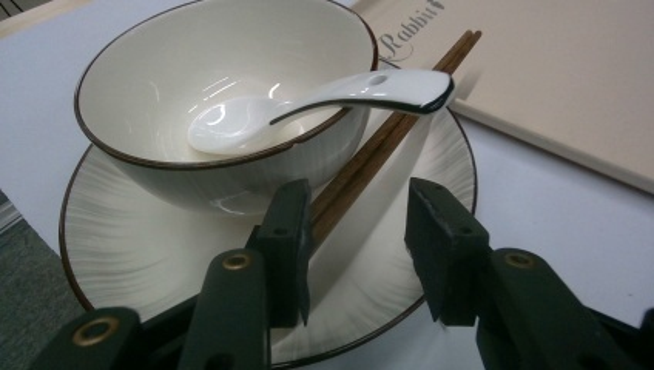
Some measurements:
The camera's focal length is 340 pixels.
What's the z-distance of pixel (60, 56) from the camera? Roughly 267 mm from the viewpoint.
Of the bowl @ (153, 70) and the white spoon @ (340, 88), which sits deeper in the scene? Probably the bowl.
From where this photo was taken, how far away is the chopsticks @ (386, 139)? Roughly 147 mm from the viewpoint.
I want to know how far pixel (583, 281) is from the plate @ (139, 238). It comes to 202 mm.
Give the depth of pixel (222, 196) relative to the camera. 111 mm or so.
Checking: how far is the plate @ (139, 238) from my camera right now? The depth is 155 mm.
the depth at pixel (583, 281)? It's 147 mm away.
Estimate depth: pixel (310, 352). Looks like 107 mm.
